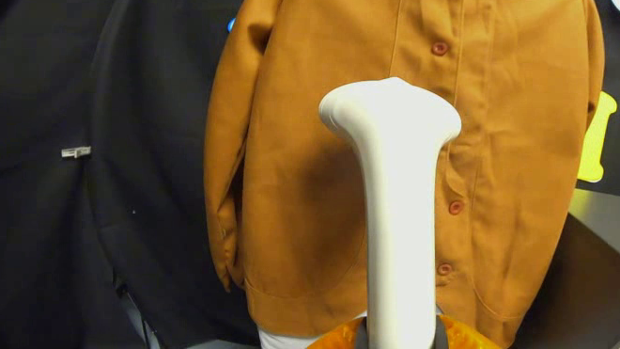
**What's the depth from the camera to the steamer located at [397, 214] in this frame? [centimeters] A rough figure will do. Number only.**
12

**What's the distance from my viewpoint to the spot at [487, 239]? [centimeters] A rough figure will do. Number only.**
27

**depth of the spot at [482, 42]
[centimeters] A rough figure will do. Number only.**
24

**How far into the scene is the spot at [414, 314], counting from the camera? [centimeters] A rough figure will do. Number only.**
10

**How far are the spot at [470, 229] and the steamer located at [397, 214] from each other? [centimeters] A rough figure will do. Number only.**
20

